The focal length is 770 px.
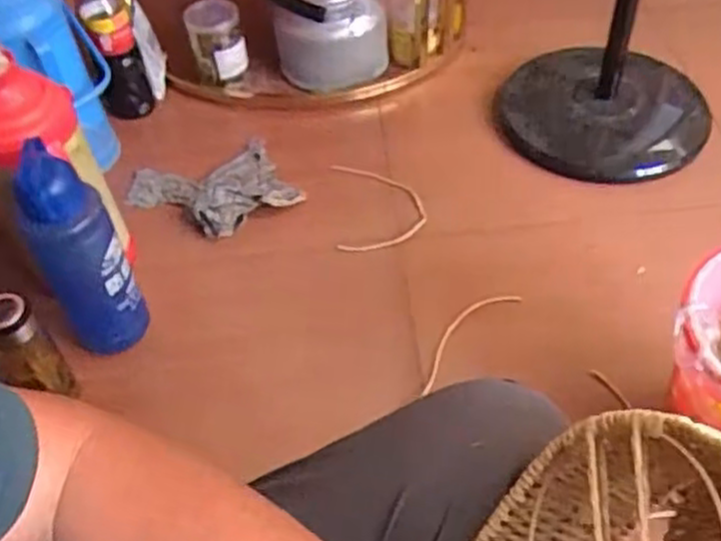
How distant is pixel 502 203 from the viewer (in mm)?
1253

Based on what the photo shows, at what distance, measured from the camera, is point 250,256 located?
1193 millimetres

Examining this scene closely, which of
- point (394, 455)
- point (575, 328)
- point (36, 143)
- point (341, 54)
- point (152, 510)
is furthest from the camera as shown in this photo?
point (341, 54)

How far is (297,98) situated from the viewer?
1.349m

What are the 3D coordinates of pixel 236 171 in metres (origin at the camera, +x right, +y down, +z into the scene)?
(-0.200, -0.160, 1.244)

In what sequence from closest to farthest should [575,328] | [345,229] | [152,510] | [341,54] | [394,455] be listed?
[152,510] < [394,455] < [575,328] < [345,229] < [341,54]

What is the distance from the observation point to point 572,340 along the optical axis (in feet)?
3.454

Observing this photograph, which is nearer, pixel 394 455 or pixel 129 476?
pixel 129 476

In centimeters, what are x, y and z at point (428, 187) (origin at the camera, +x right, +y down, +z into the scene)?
(11.8, -14.3, 131.8)

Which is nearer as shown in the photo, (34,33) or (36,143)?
(36,143)

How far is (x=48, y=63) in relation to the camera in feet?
3.569

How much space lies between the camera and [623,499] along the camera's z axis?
1.479ft

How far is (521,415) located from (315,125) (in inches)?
36.22

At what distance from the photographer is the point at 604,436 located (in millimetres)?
386

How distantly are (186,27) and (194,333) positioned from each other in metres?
0.538

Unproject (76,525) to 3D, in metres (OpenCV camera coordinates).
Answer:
(-0.117, 0.105, 0.322)

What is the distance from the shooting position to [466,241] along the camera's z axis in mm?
1160

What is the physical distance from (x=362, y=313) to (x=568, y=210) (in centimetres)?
36.5

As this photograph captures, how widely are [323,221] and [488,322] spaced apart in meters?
0.308

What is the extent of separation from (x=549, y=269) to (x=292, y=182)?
425 mm

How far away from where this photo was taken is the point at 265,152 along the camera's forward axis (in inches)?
49.77

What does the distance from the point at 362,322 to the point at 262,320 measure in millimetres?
144

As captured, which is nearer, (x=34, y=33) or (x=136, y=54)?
(x=34, y=33)
